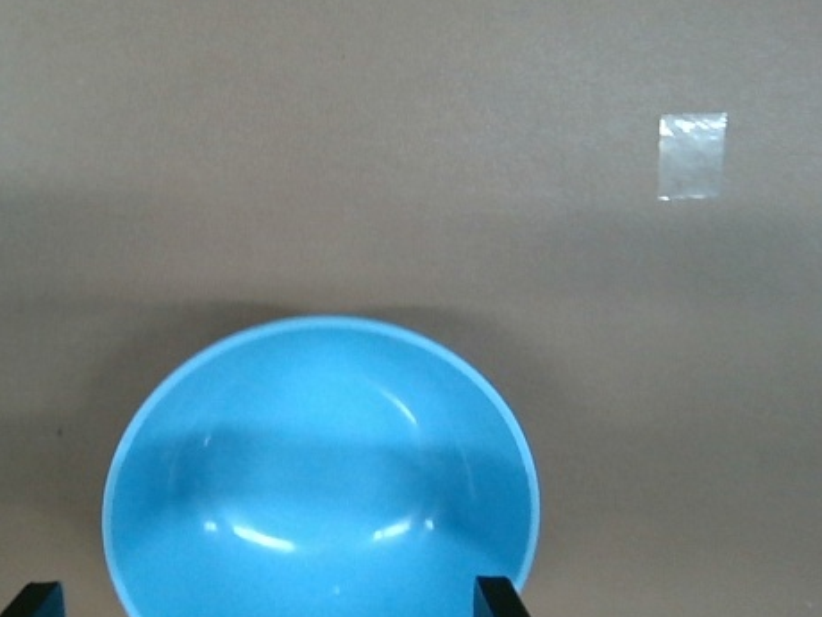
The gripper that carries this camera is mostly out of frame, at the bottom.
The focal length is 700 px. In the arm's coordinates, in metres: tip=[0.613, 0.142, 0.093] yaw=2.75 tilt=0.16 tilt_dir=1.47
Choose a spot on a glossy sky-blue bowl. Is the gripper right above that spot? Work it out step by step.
Glossy sky-blue bowl: pixel (320, 480)
Spot straight below the gripper: (276, 438)
Error right in the image ≈ 0.016 m
Error up in the image ≈ -0.018 m
Image right, in the arm's axes = (cos(yaw), sin(yaw)) = (cos(2.75), sin(2.75)) = (-0.924, 0.382)
Image up, in the arm's axes = (-sin(yaw), cos(yaw)) = (-0.382, -0.924)
Move = error right × image right + error up × image up = 0.016 × (-0.924, 0.382) + (-0.018) × (-0.382, -0.924) = (-0.008, 0.023) m
New position = tip + move = (0.613, 0.142) + (-0.008, 0.023) = (0.605, 0.165) m
Length of the move = √((-0.008)² + 0.023²) = 0.024 m
Lined up (within 0.02 m)? 0.024 ≥ 0.02, so no
